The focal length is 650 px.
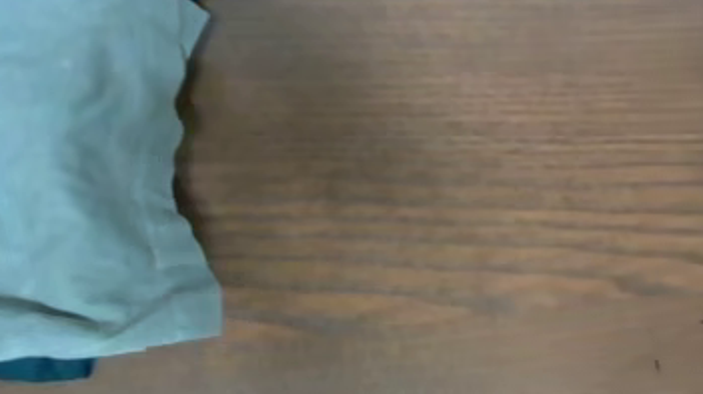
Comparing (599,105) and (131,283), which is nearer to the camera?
(131,283)

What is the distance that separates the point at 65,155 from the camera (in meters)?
0.259

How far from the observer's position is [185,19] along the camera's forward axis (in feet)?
1.071

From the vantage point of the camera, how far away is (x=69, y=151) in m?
0.260

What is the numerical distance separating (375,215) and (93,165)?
14.1 centimetres

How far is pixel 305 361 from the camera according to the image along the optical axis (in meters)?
0.316

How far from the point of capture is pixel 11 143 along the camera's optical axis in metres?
0.256

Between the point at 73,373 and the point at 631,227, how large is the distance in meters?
0.293

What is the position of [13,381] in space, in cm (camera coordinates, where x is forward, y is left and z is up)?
(29.4, 15.1, -8.3)

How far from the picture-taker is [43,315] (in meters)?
0.235

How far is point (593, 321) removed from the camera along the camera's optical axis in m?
0.332

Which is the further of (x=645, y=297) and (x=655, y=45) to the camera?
(x=655, y=45)

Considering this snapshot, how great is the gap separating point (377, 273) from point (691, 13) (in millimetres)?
260

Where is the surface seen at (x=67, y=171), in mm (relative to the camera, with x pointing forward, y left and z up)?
(257, 109, 10)

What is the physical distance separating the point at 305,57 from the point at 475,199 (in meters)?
0.123

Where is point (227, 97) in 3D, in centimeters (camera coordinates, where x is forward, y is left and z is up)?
(35.8, 6.6, 5.3)

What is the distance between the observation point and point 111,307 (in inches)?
9.67

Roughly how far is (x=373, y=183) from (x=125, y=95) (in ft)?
0.428

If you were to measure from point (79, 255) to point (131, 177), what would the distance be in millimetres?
43

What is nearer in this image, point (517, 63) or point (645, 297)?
point (645, 297)

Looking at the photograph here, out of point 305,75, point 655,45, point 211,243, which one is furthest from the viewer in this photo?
point 655,45

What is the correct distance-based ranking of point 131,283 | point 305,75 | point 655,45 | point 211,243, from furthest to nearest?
point 655,45 → point 305,75 → point 211,243 → point 131,283

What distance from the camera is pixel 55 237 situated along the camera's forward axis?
24.9cm
